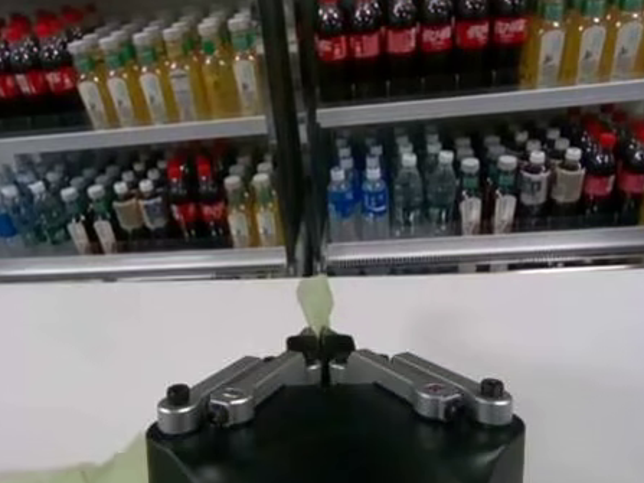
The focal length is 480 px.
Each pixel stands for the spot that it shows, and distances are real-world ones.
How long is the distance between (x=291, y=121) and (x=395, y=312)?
71.5cm

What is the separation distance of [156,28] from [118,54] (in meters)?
0.101

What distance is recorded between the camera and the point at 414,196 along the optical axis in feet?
3.627

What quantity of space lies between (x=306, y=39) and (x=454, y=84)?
1.067 ft

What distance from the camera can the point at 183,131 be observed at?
3.458ft

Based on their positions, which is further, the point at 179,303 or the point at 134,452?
the point at 179,303

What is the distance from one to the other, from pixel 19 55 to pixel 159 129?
34.9 cm

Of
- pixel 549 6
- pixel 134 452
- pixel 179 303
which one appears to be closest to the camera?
pixel 134 452

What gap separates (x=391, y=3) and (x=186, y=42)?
1.444 ft

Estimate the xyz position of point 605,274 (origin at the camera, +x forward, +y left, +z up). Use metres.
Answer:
(0.352, -0.206, -0.024)

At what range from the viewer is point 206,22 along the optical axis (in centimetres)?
101.7

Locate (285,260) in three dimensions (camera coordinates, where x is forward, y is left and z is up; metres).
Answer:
(1.140, 0.087, -0.045)

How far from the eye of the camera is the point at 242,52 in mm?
1009

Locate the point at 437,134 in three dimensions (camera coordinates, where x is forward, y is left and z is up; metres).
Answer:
(1.195, -0.286, 0.265)

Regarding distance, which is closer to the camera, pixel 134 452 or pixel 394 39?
pixel 134 452

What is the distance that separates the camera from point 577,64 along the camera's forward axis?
38.02 inches

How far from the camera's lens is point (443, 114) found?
1.000m

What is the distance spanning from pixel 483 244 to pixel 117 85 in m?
0.894

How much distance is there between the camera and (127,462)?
25.7 cm

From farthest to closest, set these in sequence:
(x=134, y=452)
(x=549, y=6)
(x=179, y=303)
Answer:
(x=549, y=6)
(x=179, y=303)
(x=134, y=452)

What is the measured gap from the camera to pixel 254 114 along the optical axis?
105.0 cm

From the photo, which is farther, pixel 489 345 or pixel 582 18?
pixel 582 18

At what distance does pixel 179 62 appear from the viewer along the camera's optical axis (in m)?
1.022
